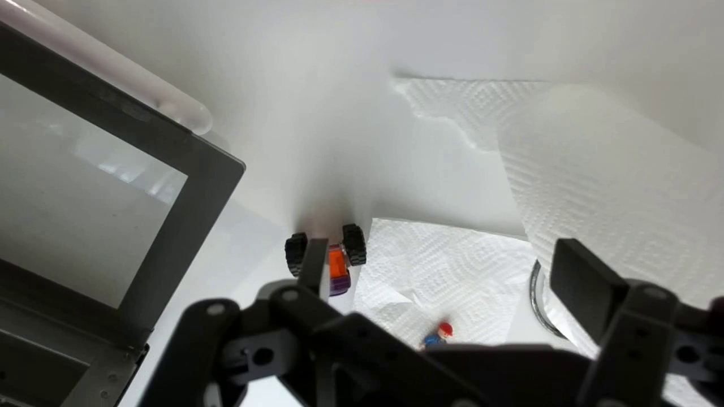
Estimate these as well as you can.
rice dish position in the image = No rice dish in this image
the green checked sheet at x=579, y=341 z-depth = No green checked sheet in view
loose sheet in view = Yep
